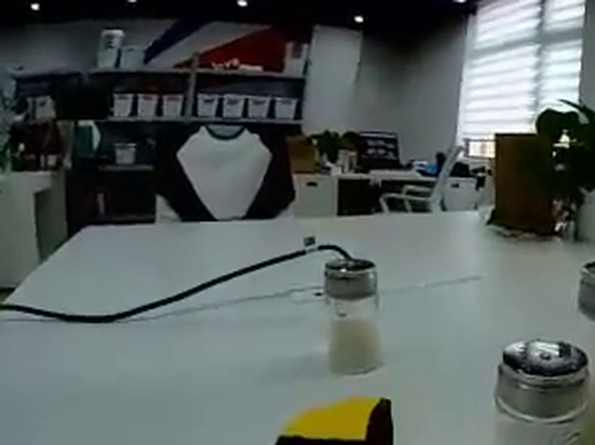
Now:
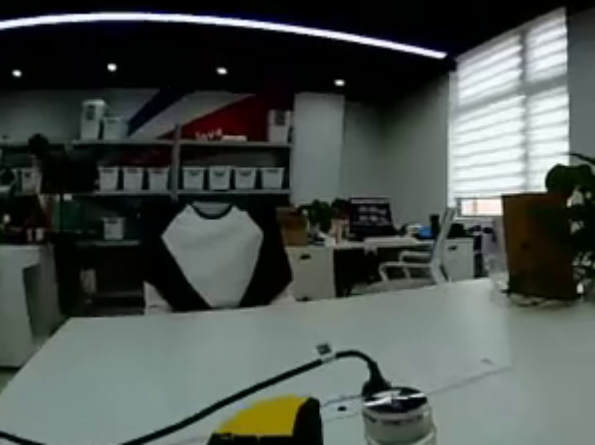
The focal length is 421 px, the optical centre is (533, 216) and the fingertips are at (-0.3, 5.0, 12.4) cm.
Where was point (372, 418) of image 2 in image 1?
[328, 275]
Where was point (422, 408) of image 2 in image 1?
[369, 270]
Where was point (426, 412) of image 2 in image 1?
[371, 274]
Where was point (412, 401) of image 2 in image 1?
[363, 265]
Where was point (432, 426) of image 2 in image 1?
[376, 289]
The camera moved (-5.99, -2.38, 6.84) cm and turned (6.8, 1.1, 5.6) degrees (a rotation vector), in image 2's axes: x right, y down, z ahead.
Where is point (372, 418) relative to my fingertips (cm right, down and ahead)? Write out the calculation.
Same point in image 1: (328, 275)
Lens distortion: too large to triangulate
Depth ≈ 21.5 cm
Right of the camera ≈ -9.5 cm
Down from the camera ≈ 11.9 cm
From the fingertips = (right, down, depth) - fingertips = (-9.5, 11.9, 21.5) - (-0.3, 5.0, 12.4) = (-9.2, 6.9, 9.1) cm
Between the fingers? no
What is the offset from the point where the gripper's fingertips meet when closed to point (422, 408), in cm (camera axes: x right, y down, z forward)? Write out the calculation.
Same point in image 1: (369, 270)
Lens distortion: too large to triangulate
Depth ≈ 22.7 cm
Right of the camera ≈ -6.6 cm
Down from the camera ≈ 11.4 cm
From the fingertips = (right, down, depth) - fingertips = (-6.6, 11.4, 22.7) - (-0.3, 5.0, 12.4) = (-6.3, 6.4, 10.3) cm
Between the fingers? no
